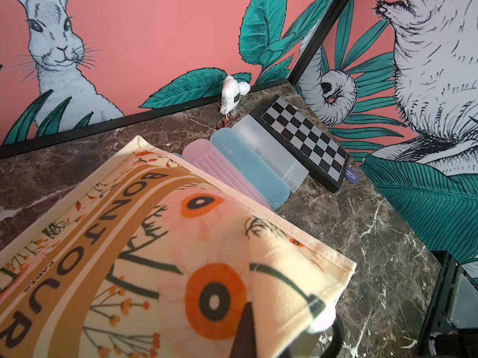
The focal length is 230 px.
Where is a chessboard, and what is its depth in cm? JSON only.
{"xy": [310, 145], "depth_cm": 64.0}
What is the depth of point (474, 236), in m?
0.658
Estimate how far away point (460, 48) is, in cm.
53.5
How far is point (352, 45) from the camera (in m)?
0.694
